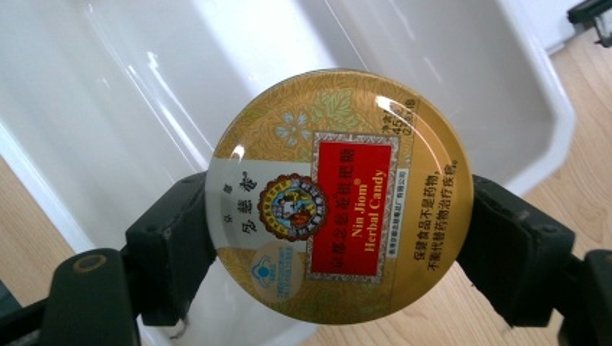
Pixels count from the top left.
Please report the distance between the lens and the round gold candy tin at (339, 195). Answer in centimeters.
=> It's about 8.0 centimetres away.
